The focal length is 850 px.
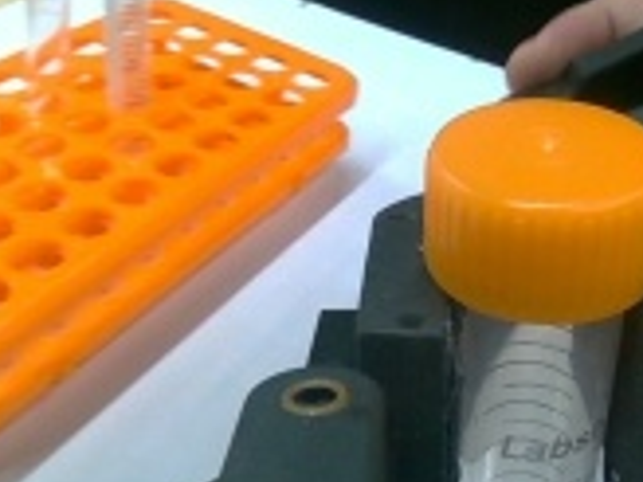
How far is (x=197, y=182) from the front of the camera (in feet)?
1.06

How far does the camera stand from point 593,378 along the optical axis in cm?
8.6

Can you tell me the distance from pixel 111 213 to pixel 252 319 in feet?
0.23

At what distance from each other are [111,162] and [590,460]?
0.27m

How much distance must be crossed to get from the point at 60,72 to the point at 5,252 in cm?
11.8

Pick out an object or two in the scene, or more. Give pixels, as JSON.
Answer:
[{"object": "clear orange-capped plastic tube", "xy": [539, 374]}]

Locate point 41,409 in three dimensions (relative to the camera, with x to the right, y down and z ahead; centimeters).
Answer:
(-9.3, 5.7, 30.0)

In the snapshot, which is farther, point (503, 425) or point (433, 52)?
point (433, 52)

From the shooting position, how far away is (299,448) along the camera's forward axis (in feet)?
0.22

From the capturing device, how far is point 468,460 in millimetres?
90

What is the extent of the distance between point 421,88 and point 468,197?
0.42m

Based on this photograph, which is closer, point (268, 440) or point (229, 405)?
point (268, 440)

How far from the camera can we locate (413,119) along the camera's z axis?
0.46 m

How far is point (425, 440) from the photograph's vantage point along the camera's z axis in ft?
0.26

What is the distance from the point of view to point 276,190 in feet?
1.22

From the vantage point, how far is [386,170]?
423 mm

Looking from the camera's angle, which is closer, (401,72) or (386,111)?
(386,111)

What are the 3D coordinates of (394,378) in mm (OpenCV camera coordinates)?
(7, 13, 79)
